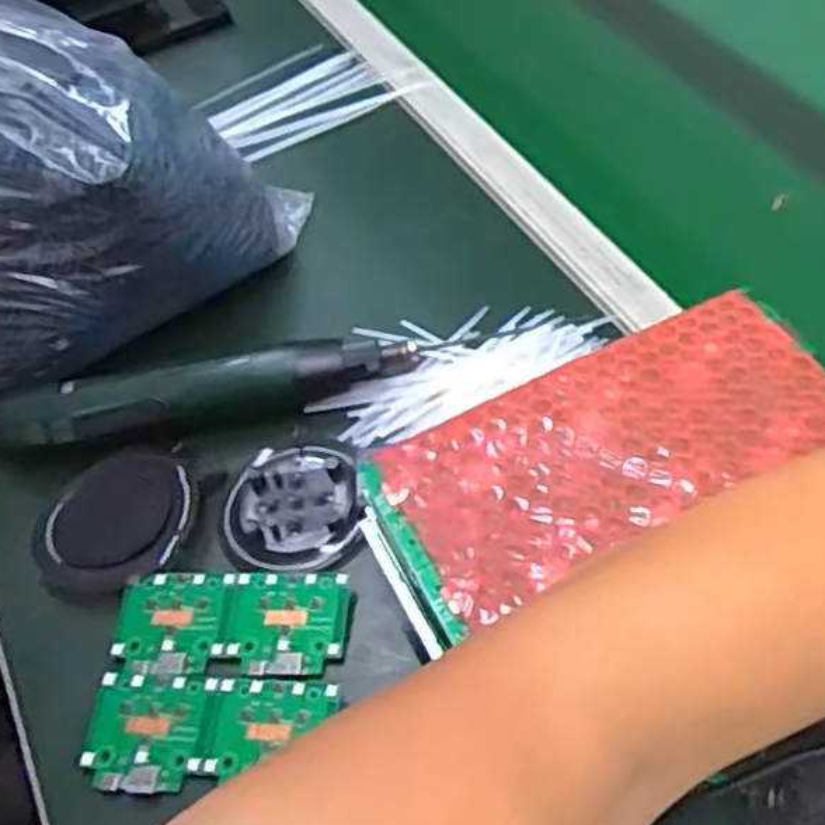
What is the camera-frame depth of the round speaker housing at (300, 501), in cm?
51.1
